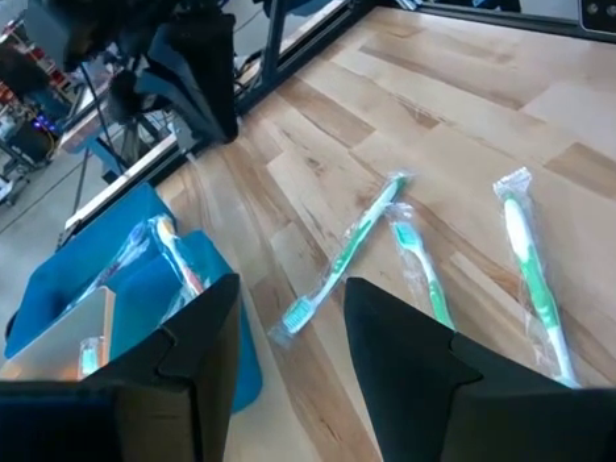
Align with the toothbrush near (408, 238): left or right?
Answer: right
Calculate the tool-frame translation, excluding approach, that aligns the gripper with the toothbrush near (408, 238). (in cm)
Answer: 11.5 right; 7.4 down
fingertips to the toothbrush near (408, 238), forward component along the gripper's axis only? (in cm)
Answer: 23.6
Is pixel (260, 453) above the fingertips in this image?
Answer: no
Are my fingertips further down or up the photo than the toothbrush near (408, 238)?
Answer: down
